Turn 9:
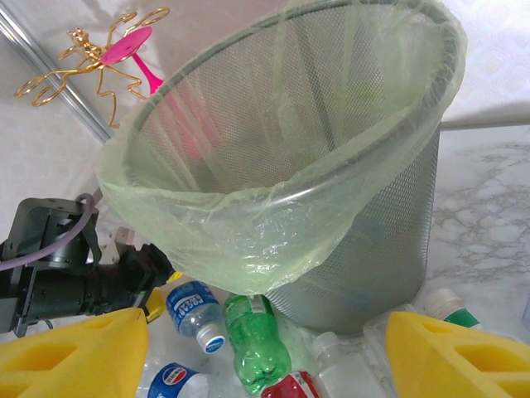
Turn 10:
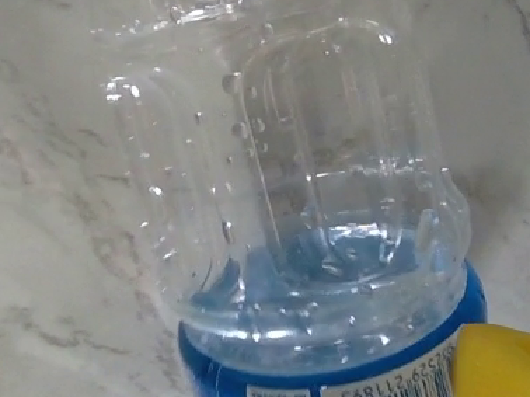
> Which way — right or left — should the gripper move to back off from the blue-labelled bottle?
left
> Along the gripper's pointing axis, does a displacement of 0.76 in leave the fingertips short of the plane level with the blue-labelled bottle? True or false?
True.
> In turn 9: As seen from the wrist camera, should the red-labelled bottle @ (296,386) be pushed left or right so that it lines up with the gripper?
left
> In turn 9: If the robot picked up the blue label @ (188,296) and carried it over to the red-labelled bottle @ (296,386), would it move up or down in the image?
down
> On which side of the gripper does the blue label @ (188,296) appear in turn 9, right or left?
left
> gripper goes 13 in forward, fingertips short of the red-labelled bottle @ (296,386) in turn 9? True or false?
False.
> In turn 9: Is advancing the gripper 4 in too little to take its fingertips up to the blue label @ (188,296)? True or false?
True.
